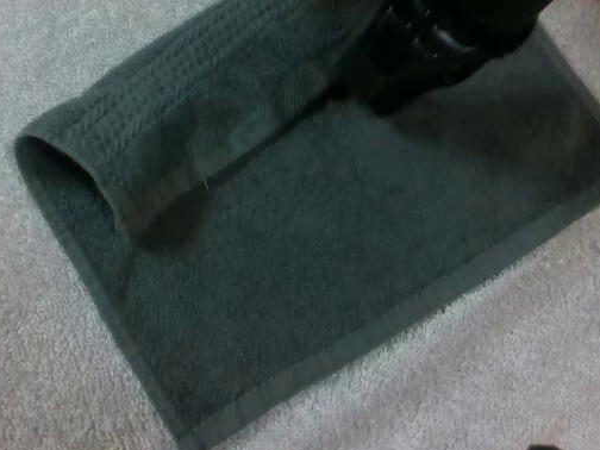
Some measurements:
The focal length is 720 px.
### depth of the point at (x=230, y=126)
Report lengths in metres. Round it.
Approximately 0.36 metres.

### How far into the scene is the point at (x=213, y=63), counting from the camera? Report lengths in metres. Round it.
That's 0.35 metres.

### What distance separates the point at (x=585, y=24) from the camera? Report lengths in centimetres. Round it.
I'd estimate 42 centimetres.

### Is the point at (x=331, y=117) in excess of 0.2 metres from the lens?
Yep.

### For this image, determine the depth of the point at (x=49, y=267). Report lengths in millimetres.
It's 343 millimetres away.

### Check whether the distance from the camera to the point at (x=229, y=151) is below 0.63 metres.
Yep.

